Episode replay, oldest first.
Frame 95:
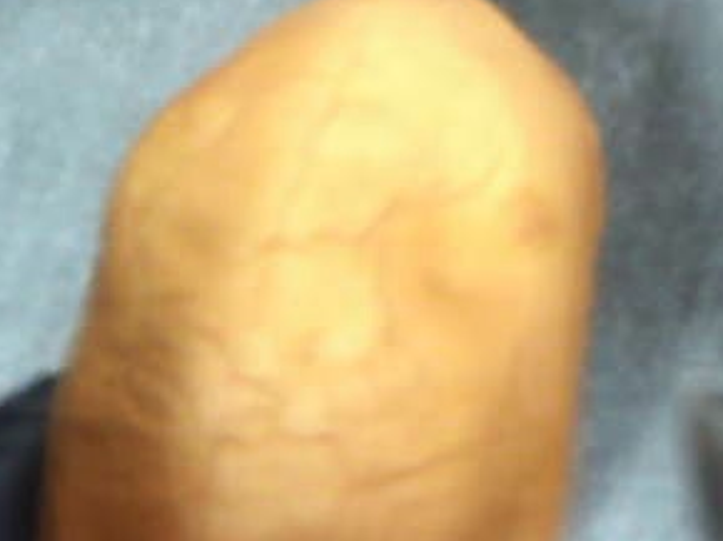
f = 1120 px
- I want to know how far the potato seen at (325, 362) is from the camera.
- 10.2 cm.
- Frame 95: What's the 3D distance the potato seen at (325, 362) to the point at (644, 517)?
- 6.9 cm.
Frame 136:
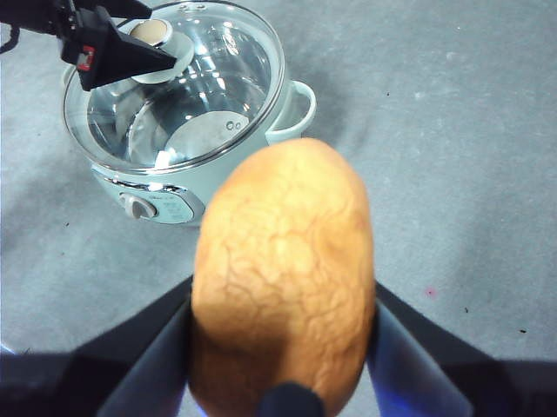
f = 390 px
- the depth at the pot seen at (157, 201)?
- 39.7 cm.
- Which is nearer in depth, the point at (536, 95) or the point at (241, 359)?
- The point at (241, 359).
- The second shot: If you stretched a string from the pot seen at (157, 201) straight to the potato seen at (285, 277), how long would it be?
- 33.6 cm.
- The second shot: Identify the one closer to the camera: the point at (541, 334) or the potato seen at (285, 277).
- The potato seen at (285, 277).
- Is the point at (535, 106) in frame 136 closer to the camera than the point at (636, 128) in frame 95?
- No.
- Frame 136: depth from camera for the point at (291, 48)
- 60.3 cm.
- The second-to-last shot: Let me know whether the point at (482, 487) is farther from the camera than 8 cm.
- Yes.
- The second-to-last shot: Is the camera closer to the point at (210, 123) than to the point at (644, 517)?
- Yes.
